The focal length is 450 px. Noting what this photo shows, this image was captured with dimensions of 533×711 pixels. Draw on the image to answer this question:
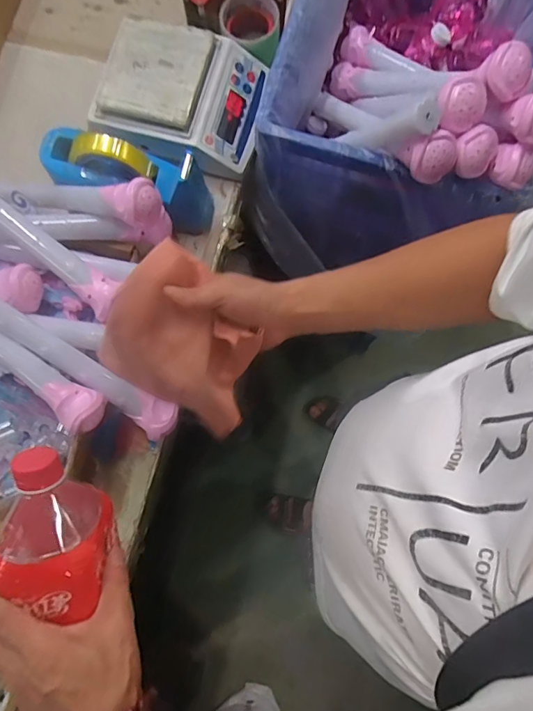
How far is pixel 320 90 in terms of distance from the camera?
0.741 metres

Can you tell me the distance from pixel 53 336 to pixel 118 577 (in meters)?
0.298

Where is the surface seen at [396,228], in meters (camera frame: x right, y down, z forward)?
(0.185, -0.180, 0.658)

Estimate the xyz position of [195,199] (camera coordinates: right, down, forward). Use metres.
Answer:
(-0.092, -0.201, 0.591)

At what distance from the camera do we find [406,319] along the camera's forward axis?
402 mm

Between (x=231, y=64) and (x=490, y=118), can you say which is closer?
(x=490, y=118)

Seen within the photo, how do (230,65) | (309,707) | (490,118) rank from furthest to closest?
(309,707) → (230,65) → (490,118)

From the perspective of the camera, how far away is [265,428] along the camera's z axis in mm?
1271

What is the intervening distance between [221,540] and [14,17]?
1.193m

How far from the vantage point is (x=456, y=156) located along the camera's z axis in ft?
1.714

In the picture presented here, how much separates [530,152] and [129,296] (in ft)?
1.555

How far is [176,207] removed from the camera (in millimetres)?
600

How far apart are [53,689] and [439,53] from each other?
96.3cm

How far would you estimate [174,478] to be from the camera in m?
1.208

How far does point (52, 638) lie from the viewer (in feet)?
0.939

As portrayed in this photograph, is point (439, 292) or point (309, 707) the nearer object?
point (439, 292)

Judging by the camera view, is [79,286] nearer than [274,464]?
Yes

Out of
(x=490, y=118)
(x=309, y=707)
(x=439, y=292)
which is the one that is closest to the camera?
(x=439, y=292)

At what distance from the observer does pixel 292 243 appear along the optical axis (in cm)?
72.4

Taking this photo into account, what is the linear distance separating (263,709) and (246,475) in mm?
580

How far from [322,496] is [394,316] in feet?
0.575

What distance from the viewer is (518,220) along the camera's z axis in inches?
14.20

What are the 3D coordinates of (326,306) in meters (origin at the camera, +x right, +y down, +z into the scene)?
(0.053, -0.043, 0.404)
